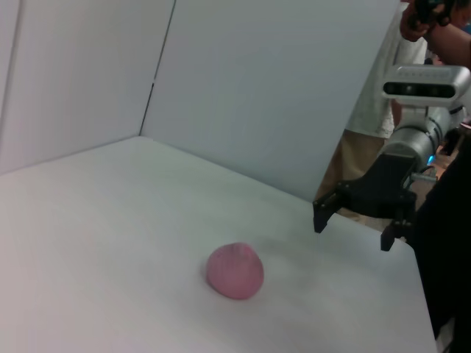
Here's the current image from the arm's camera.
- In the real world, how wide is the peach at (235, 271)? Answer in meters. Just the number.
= 0.063
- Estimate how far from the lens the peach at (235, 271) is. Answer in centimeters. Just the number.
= 47.3
